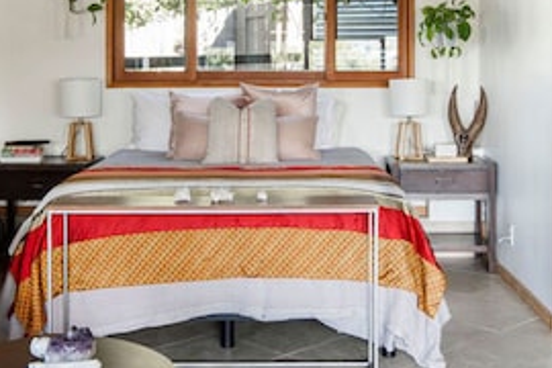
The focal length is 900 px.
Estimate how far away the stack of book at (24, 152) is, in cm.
575.4
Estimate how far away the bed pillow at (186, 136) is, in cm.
534.8
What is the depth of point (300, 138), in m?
5.324
